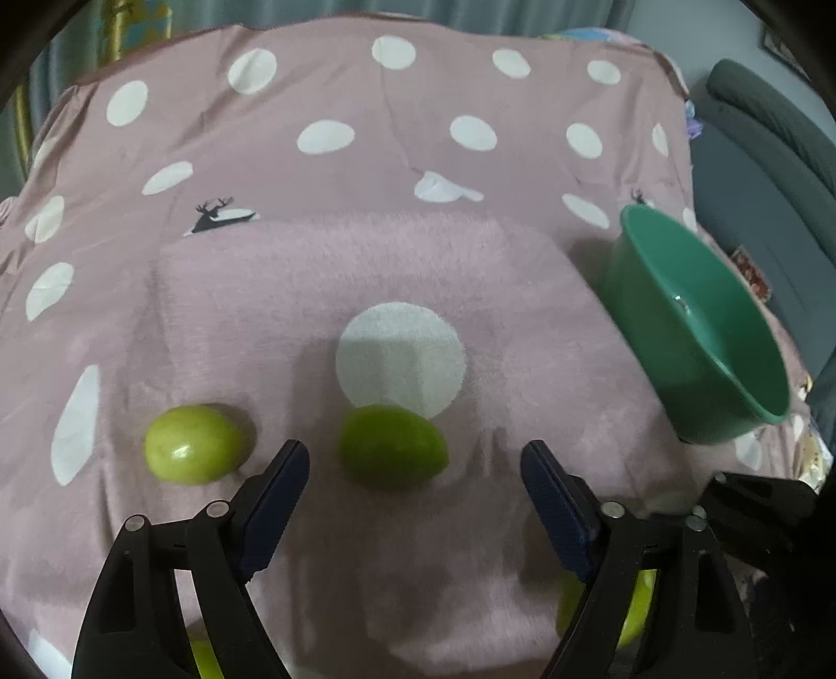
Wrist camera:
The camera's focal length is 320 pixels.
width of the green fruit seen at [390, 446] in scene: 4.2 centimetres.
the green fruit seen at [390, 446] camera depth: 11.6 centimetres.
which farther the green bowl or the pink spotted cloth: The pink spotted cloth.
